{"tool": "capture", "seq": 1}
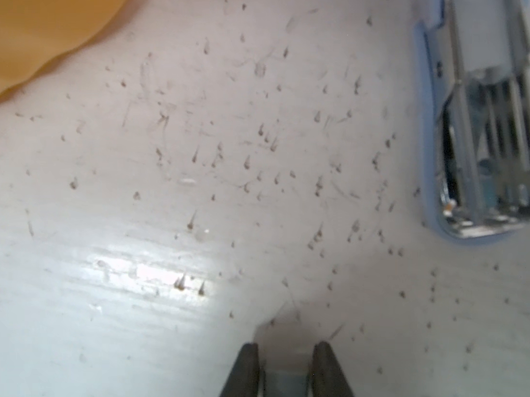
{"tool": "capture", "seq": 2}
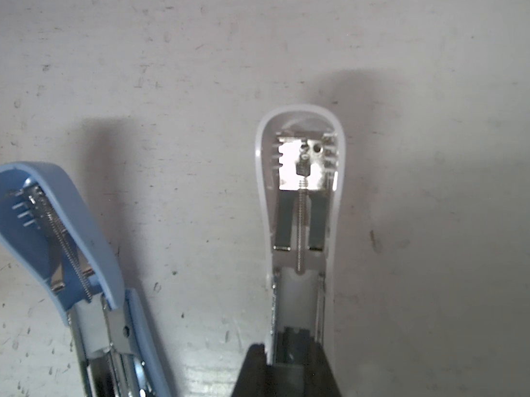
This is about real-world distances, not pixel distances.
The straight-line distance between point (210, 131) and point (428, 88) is 4 inches.
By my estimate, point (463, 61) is 5 inches from the camera.
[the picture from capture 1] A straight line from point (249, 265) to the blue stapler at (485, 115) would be 3 inches long.
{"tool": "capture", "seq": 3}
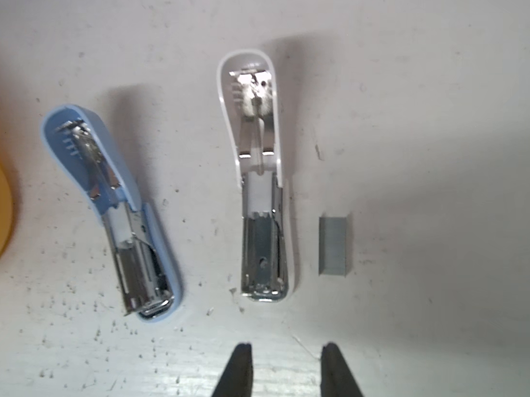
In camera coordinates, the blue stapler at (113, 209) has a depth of 7 inches.
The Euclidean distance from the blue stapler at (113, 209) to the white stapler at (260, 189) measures 3 inches.
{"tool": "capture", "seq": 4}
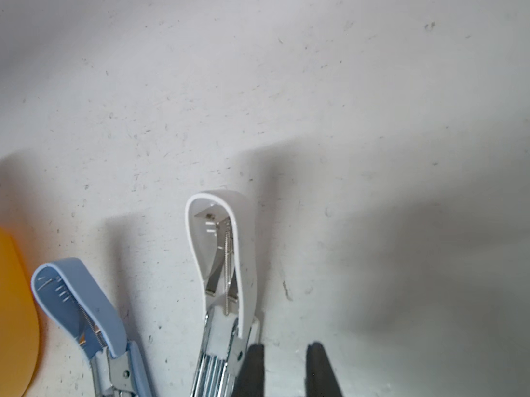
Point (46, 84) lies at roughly 11 inches from the camera.
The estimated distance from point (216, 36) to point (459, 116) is 5 inches.
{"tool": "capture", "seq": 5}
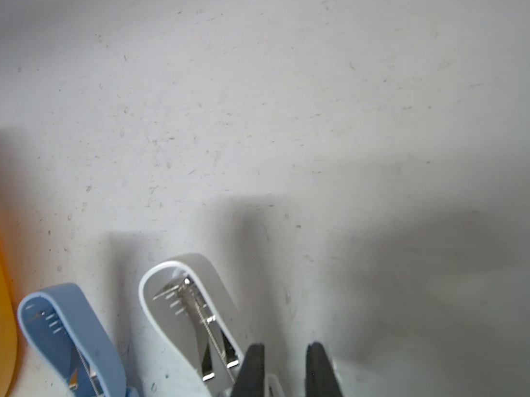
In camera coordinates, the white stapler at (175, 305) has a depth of 5 inches.
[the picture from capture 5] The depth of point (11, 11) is 11 inches.
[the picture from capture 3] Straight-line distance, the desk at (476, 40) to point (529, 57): 1 inch.
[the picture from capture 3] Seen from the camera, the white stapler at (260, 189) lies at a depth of 6 inches.
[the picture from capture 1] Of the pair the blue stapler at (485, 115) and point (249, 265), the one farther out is point (249, 265).
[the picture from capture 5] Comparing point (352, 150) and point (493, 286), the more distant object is point (352, 150).
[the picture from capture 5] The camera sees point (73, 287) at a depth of 6 inches.
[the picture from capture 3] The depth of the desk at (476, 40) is 6 inches.
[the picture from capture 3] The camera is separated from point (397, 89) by 6 inches.
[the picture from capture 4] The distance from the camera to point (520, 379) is 4 inches.
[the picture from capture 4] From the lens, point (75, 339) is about 7 inches away.
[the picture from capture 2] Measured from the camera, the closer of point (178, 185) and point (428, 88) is point (428, 88).
